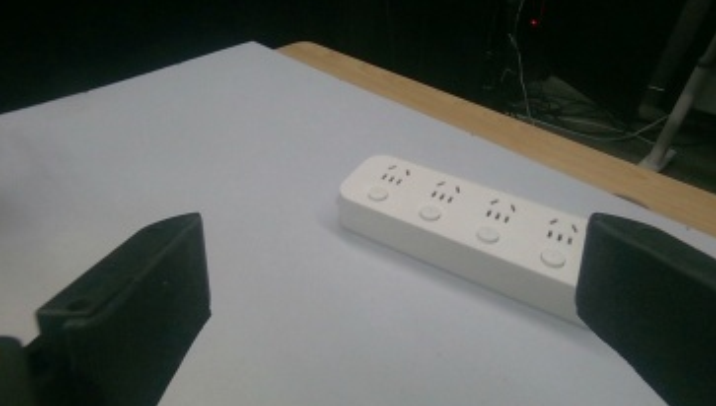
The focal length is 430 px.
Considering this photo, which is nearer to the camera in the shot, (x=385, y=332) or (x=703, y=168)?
(x=385, y=332)

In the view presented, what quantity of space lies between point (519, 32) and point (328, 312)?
195.1 centimetres

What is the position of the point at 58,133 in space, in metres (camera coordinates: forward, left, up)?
(0.441, 0.316, 0.074)

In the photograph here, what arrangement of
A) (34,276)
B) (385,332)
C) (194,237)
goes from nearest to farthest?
1. (194,237)
2. (385,332)
3. (34,276)

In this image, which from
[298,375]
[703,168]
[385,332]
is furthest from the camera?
[703,168]

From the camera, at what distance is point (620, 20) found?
1.591 metres

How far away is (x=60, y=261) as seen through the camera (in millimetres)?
303

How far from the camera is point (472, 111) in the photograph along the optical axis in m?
0.530

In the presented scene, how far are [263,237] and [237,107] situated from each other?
222 mm

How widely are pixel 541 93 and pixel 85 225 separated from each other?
82.26 inches

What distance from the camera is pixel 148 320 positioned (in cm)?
6.8

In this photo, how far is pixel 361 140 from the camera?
437 mm

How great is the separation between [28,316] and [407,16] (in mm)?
1550

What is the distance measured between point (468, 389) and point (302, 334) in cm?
10.1

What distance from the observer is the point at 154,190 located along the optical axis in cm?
36.9

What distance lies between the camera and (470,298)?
0.944 ft

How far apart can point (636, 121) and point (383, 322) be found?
1.867m

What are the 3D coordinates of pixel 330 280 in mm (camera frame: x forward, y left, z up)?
(296, 19, -54)

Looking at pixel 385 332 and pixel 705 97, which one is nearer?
pixel 385 332

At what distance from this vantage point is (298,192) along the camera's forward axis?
37.1 cm

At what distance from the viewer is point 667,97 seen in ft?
5.374

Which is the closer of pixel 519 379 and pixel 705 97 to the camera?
pixel 519 379

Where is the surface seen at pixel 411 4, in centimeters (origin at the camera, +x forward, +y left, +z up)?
(155.4, -19.2, 71.7)
